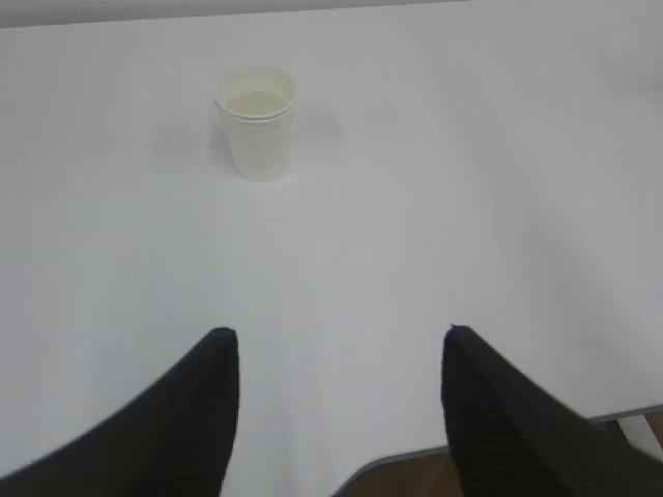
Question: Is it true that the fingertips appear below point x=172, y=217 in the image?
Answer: Yes.

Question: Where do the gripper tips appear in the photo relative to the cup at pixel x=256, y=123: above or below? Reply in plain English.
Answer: In the photo, the gripper tips are below the cup at pixel x=256, y=123.

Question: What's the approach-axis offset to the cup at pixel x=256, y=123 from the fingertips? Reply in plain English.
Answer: Only counting the approach direction, the cup at pixel x=256, y=123 is forward of the fingertip plane by 316 mm.

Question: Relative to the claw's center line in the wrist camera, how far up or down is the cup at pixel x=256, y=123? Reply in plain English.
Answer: Aligning the fingers with the cup at pixel x=256, y=123, as seen in the wrist camera, takes a vertical move of 6 mm up.

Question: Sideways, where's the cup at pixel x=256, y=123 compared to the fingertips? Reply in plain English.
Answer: Seen from the wrist camera, the cup at pixel x=256, y=123 is offset from the fingertips by 65 mm to the left.

